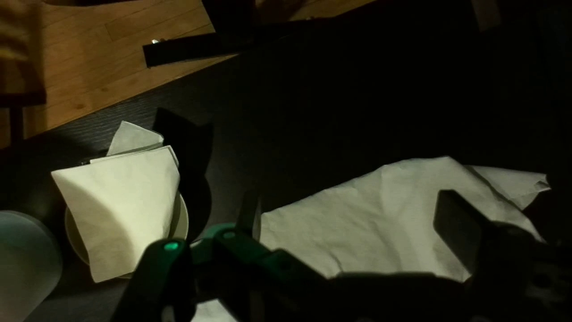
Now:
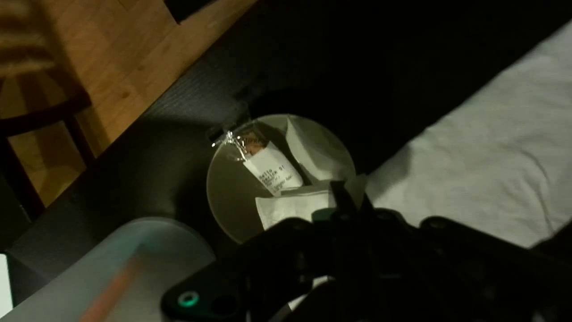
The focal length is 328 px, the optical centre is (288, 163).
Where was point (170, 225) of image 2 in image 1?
[33, 225]
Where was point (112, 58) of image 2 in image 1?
[82, 72]
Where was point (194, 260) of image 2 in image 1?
[36, 258]
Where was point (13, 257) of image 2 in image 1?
out of view
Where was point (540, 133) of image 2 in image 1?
[344, 242]
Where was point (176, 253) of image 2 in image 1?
[22, 246]
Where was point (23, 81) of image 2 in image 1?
out of view
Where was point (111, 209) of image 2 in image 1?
out of view
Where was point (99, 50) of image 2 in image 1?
[73, 63]
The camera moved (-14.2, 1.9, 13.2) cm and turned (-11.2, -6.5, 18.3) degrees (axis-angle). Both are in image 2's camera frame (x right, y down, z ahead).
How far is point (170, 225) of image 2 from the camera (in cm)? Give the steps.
In image 1: (33, 225)
Lens distortion: small
Without the rotation = (33, 225) rotated by (11.2, 6.5, -18.3) degrees = (114, 222)
Disparity in x = 114 - 170 = -56 px
Pixels from centre = 114 - 288 = -174 px
Depth = (focal length × move right - pixels from centre × move ahead) / disparity = (328 × (-14.2) - (-174) × 13.2) / (-56) = (-4657.6 - (-2296.8)) / (-56) = -2360.8 / (-56) = 42.2 cm
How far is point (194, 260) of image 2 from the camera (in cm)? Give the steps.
In image 1: (36, 258)
Lens distortion: small
Without the rotation = (36, 258) rotated by (11.2, 6.5, -18.3) degrees = (128, 247)
Disparity in x = 128 - 194 = -66 px
Pixels from centre = 128 - 288 = -160 px
Depth = (focal length × move right - pixels from centre × move ahead) / disparity = (328 × (-14.2) - (-160) × 13.2) / (-66) = (-4657.6 - (-2112)) / (-66) = -2545.6 / (-66) = 38.6 cm
